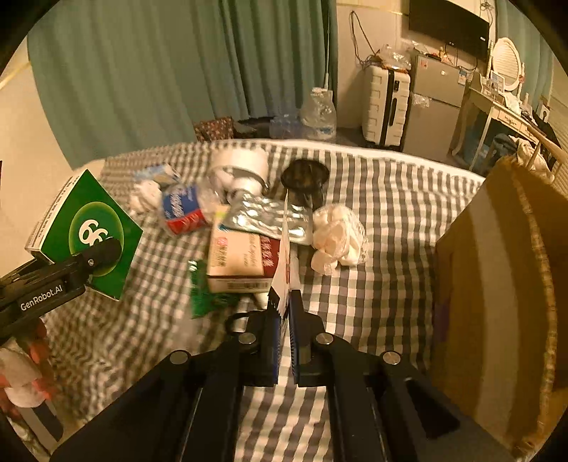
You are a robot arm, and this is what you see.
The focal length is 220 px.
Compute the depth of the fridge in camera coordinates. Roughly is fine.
97 centimetres
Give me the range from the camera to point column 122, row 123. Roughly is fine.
69 centimetres
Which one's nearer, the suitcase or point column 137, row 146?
point column 137, row 146
